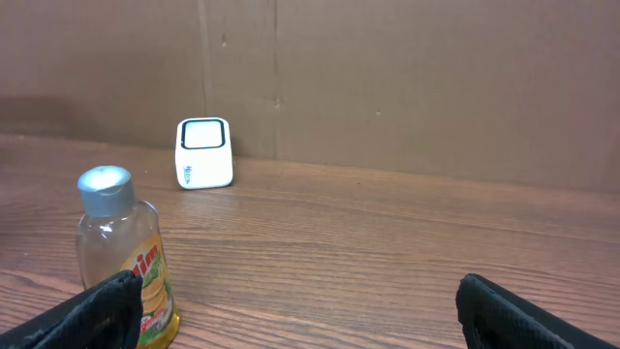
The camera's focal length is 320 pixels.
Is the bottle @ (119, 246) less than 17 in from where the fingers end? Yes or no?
Yes
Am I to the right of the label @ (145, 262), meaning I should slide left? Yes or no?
Yes
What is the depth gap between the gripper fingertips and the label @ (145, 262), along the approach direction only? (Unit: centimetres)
~10.9 cm
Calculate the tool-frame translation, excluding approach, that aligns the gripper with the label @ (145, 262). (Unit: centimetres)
11.9 cm to the left and 8.4 cm down
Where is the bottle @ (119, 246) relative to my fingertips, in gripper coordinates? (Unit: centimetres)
13.0 cm to the left, 6.4 cm down and 10.2 cm forward
